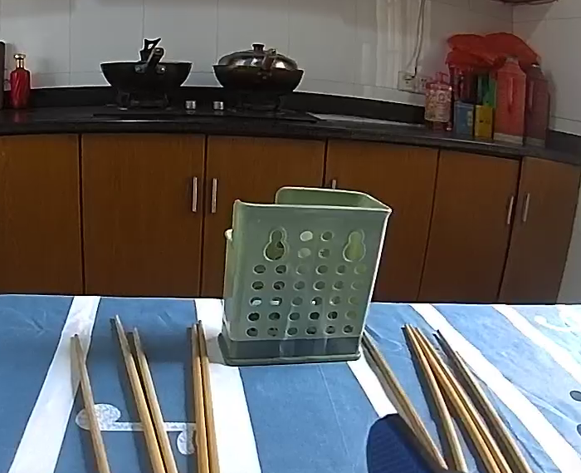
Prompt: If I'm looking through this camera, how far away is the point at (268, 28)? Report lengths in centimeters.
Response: 203.2 centimeters.

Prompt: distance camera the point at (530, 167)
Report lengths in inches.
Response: 72.3 inches.

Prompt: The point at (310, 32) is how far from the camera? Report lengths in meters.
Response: 2.078 meters.

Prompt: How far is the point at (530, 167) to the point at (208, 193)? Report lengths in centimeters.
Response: 124.6 centimeters.

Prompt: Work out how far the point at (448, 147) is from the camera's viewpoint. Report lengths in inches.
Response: 68.3 inches.

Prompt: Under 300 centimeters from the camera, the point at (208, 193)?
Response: Yep.

